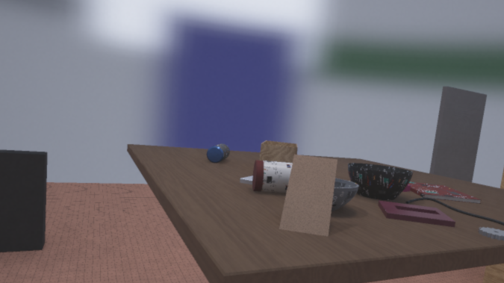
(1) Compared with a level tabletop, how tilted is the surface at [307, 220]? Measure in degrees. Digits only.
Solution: 50
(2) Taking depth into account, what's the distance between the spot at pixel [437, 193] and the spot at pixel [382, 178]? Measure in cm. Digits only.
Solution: 23.8
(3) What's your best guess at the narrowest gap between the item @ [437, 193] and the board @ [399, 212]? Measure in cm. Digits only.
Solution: 17.3
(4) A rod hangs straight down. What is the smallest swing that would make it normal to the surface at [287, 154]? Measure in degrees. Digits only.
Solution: 90
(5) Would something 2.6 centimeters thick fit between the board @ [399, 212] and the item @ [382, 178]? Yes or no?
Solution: yes
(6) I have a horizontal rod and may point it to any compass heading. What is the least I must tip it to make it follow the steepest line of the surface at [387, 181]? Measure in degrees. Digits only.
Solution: 71
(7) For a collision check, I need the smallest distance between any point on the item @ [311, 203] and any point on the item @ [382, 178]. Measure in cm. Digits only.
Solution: 23.5
